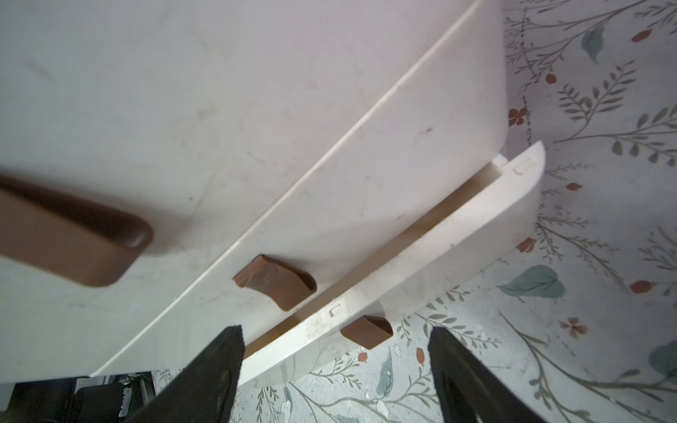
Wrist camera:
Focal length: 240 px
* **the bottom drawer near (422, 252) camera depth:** 4.9 in
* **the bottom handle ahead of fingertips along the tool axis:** 1.6 in
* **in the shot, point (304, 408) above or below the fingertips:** below
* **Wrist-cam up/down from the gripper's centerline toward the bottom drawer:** up
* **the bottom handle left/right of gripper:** right
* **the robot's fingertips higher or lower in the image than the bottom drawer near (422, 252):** lower
